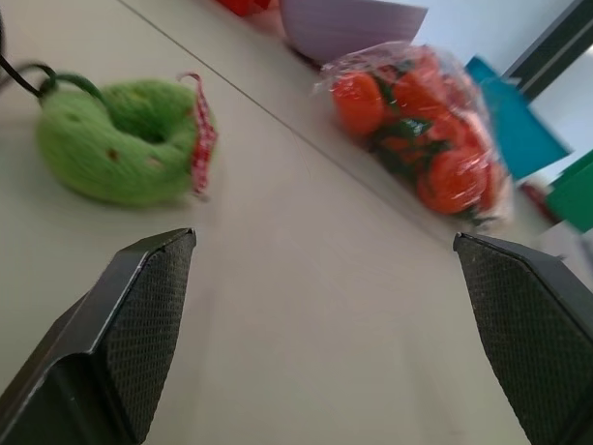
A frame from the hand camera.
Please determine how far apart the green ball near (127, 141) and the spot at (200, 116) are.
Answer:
about 3.6 cm
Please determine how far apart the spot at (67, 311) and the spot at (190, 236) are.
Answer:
about 4.1 cm
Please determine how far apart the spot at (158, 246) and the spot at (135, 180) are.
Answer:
about 6.5 cm
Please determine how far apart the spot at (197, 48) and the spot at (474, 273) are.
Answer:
about 25.4 cm
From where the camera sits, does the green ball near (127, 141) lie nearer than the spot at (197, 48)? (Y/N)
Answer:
Y
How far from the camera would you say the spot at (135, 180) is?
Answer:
about 13.4 cm
